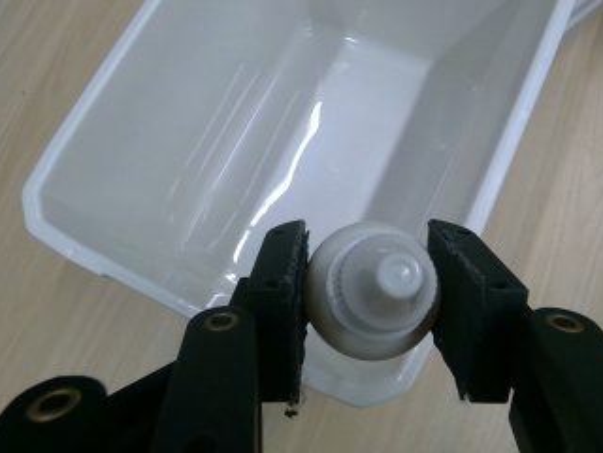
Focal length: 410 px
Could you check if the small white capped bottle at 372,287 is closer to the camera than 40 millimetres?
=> no
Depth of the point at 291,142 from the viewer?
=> approximately 309 millimetres
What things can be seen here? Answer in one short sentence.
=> A white bottle, black gripper jaws, a white plastic tub and a wood-grain surface are in view.
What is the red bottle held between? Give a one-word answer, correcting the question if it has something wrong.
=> White
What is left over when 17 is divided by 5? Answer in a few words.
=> A remainder of 2
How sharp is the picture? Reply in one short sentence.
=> It is a little soft and grainy, but the main things are still clear.
